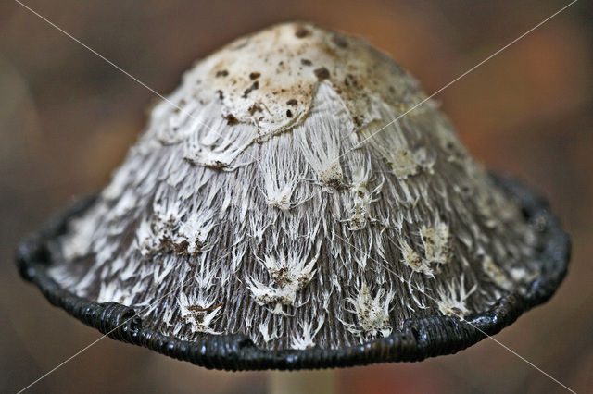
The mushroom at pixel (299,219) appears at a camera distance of 0.084 m.
